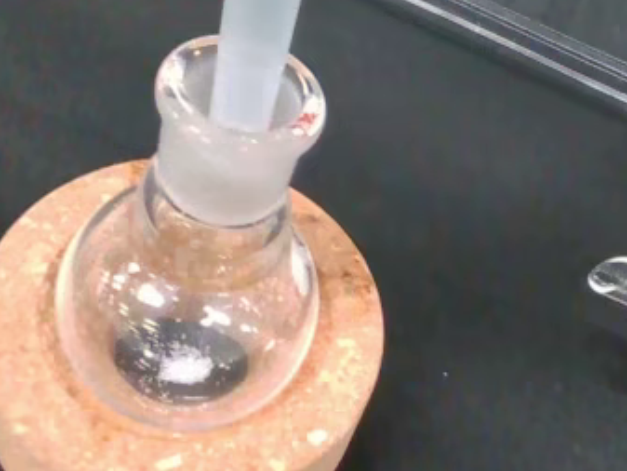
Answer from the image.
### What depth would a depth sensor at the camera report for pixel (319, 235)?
24.3 cm

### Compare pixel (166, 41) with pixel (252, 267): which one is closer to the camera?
pixel (252, 267)

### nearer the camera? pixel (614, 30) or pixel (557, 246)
pixel (557, 246)

